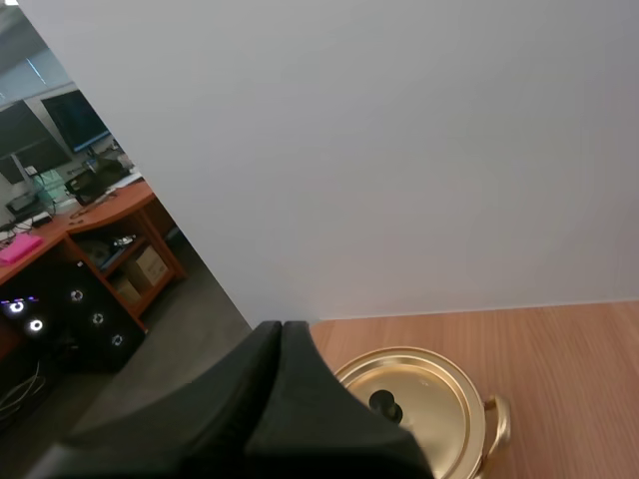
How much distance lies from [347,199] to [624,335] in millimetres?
341

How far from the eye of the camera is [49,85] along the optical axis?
2836 millimetres

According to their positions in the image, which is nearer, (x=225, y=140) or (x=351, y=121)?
(x=351, y=121)

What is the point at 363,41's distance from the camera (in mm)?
350

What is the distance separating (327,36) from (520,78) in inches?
6.94

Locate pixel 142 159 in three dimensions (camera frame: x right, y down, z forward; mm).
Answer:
(-239, -103, 501)

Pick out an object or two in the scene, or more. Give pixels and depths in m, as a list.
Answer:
- pot (419, 404): 0.362 m

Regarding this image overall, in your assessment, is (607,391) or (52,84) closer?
(607,391)

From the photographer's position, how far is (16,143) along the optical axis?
7.166 feet

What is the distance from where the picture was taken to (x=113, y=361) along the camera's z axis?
1.937 m

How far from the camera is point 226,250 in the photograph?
57.9 centimetres

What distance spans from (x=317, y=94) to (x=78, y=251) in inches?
76.16

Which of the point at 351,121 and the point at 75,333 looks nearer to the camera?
the point at 351,121

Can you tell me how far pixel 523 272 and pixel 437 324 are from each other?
0.131m

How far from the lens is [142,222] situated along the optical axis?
2.261 meters

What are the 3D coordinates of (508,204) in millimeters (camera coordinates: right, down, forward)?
(198, -38, 420)

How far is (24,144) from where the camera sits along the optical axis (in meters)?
2.195

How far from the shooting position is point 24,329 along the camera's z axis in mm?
1878
